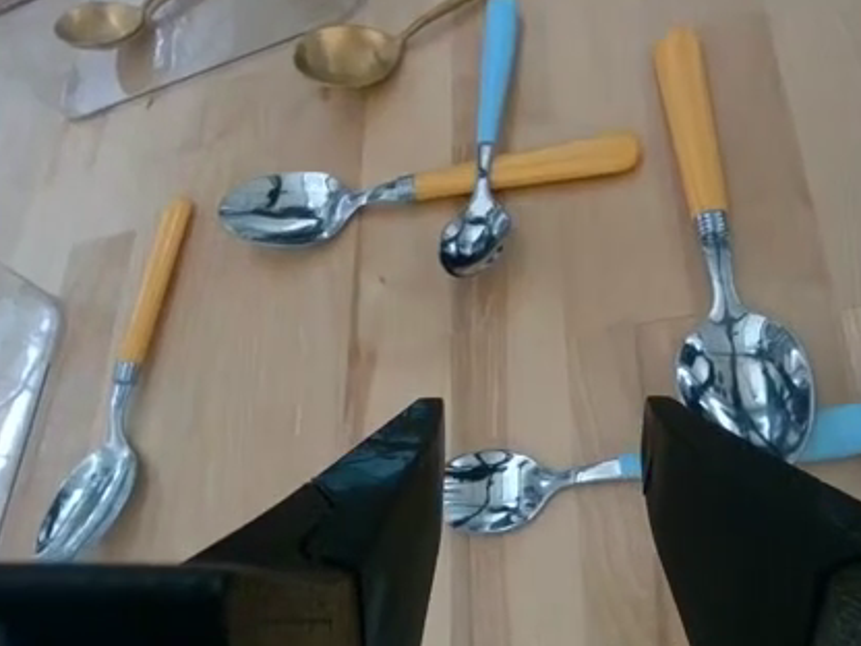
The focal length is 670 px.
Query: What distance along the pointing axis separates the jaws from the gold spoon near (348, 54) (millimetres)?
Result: around 264 millimetres
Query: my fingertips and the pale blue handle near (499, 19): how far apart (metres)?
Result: around 0.263 metres
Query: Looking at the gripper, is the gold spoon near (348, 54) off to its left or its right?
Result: left
